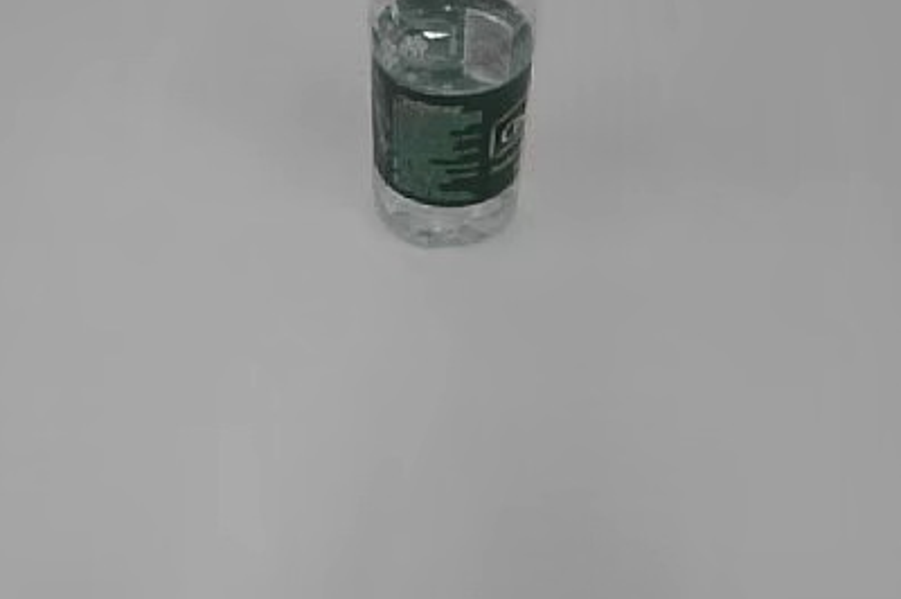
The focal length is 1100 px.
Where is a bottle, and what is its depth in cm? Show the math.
Pixel: (453, 118)
Opposite edges: (370, 101), (528, 101)
Size in the image = 528 - 370 = 158 px
Actual size: about 5.7 cm
Depth = focal length * actual size / size in the image = 1100 * 5.7 / 158 = 39.7 cm
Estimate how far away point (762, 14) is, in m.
0.52
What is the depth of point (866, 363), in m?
0.41
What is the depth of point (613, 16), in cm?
51.6
